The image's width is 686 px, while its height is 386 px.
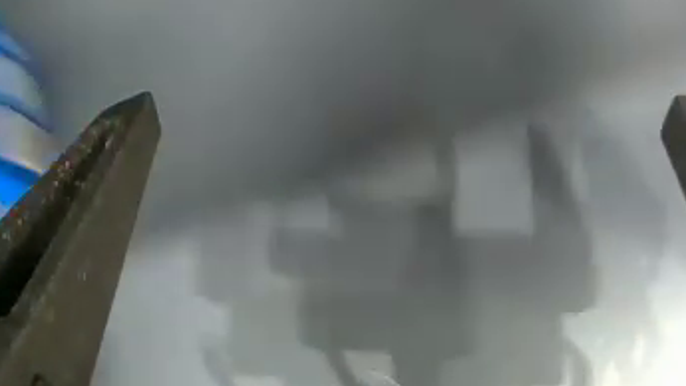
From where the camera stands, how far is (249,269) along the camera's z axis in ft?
0.720

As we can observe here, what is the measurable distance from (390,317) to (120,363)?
0.090 m

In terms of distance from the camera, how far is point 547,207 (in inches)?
8.33

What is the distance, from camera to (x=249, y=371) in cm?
20.9

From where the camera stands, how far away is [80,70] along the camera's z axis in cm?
25.1

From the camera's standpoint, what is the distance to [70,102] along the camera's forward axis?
0.814 feet

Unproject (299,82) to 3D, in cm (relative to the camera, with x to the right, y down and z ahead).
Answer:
(-1.6, -4.0, 23.7)

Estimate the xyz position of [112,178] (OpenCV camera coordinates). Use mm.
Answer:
(-37, -3, 106)

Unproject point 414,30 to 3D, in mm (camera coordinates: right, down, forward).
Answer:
(26, -59, 235)

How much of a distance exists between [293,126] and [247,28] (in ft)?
0.147

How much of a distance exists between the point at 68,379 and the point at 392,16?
7.16 inches

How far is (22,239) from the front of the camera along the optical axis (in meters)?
0.090

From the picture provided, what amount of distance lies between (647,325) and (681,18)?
4.17 inches

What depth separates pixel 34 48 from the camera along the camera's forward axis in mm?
255

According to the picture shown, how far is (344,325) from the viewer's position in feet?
0.687

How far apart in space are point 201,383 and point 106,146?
12.3cm

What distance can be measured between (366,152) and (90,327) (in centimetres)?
13.9

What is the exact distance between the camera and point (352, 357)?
20.7 centimetres
